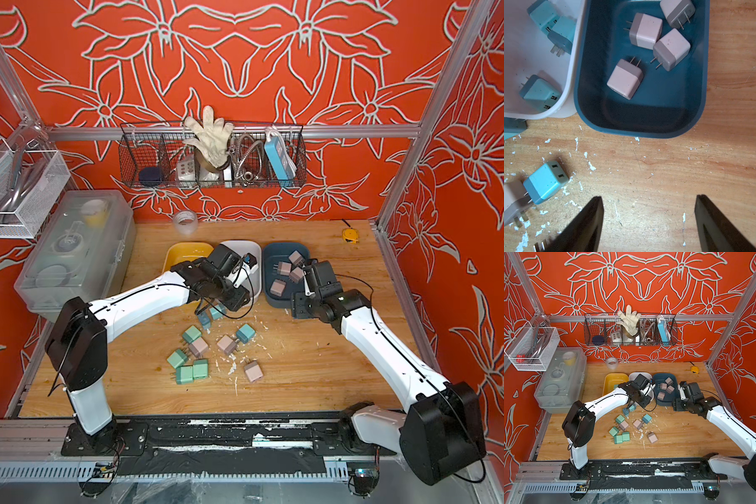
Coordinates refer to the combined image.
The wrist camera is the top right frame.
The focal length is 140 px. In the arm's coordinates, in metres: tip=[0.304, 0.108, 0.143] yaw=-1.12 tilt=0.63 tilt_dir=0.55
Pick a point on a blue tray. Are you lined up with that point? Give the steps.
Blue tray: pixel (648, 113)
Going straight down, the gripper lands at: (655, 171)
Offset right in the image: about -0.011 m
Offset up in the image: about 0.087 m
Image right, in the arm's axes = (cos(yaw), sin(yaw)) = (cos(-1.12), sin(-1.12)) = (0.436, -0.900)
Image up, in the arm's axes = (-sin(yaw), cos(yaw)) = (0.900, 0.436)
Move = offset right * image right + offset up * image up = -0.011 * (0.436, -0.900) + 0.087 * (0.900, 0.436) = (0.074, 0.048) m
Target = tip + move = (0.304, 0.108) + (0.074, 0.048) = (0.378, 0.156) m
Length of the move = sqrt(0.074^2 + 0.048^2) = 0.088 m
Lined up (within 0.02 m)? 0.088 >= 0.02, so no
